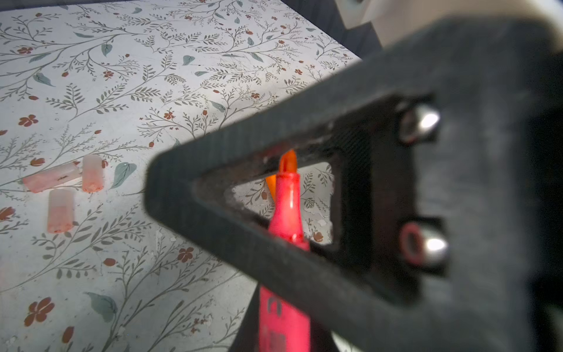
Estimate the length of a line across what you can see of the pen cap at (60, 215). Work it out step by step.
Physical size ≈ 4.2 cm
Edge pixels: (60, 232), (62, 188)
Size in pixels = √((62 - 60)² + (232 - 188)²) = 44 px
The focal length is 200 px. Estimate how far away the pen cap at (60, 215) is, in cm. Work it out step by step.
Distance from the camera = focal length × physical size / size in pixels = 200 × 4.2 / 44 = 19.1 cm
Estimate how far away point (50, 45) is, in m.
0.289
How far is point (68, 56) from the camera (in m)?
0.287
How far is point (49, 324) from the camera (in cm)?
15.0
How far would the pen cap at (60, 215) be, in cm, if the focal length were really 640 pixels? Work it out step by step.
Distance from the camera = focal length × physical size / size in pixels = 640 × 4.2 / 44 = 61.1 cm
